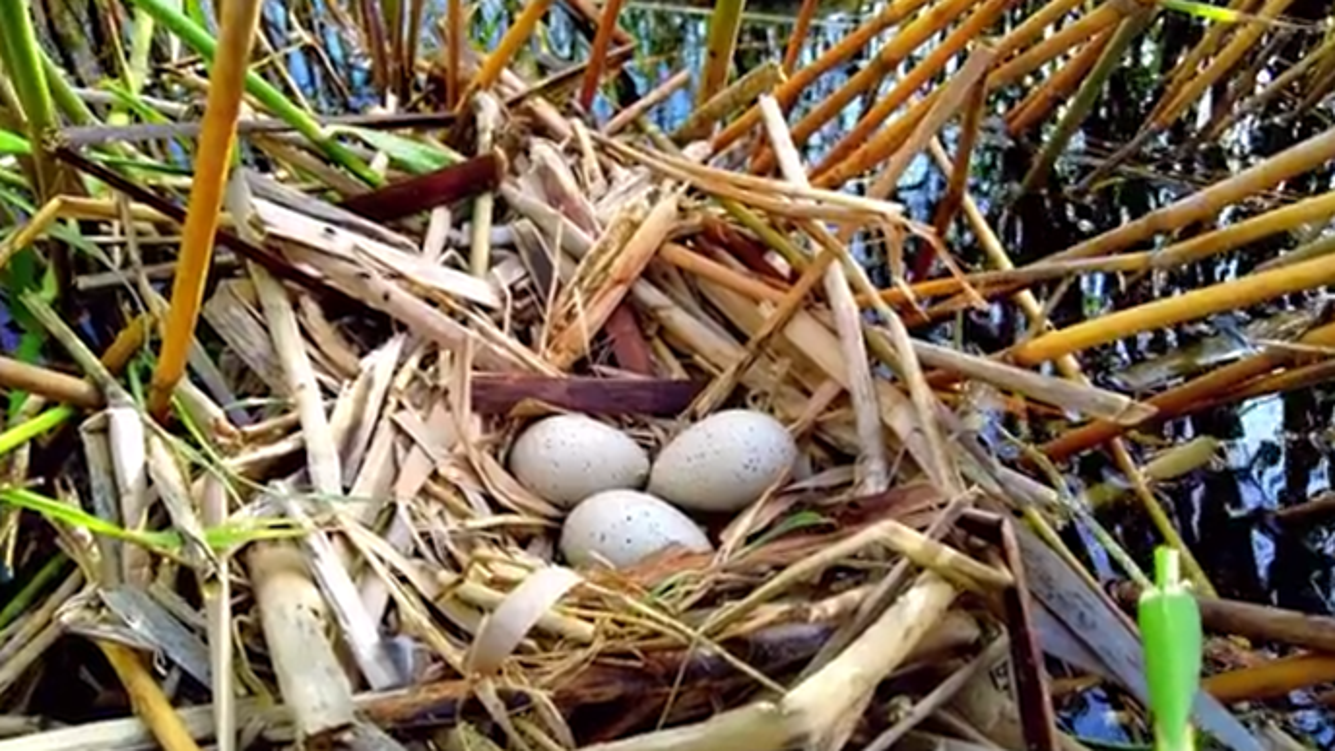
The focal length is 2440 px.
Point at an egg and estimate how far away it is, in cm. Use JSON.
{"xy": [627, 528], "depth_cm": 81.4}
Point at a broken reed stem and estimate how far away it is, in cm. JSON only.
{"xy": [1079, 377], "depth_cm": 93.2}
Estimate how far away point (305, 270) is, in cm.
90.2
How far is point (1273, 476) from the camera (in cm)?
96.0
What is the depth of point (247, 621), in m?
0.776
